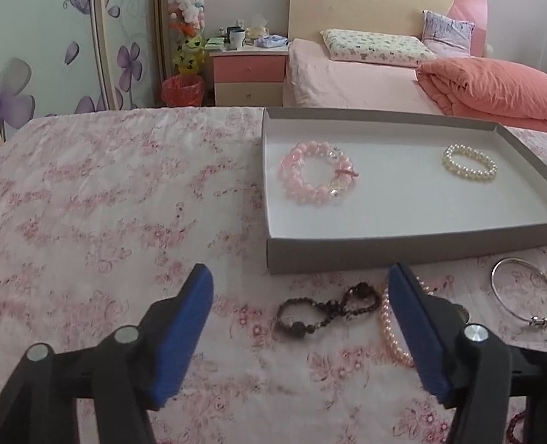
What is the distance between the camera and the grey tray seen at (421, 251) in centimeters?
=> About 21.7 centimetres
Tell me the distance from the viewpoint to the bed seen at (411, 85). I need it in centimeters.
=> About 138.9 centimetres
Estimate the camera's range to the surface at (187, 182). I need it in centimeters.
=> About 30.4 centimetres
Camera distance of the surface at (30, 278) in centimeters?
=> About 20.8 centimetres
is the camera less than 10 centimetres away from the surface at (346, 286)
=> Nope
How far is the surface at (326, 4) from me, looking through this camera in centimeters?
=> About 174.2 centimetres
How far does the camera sit from the surface at (538, 298) in centimeters?
=> About 19.5 centimetres
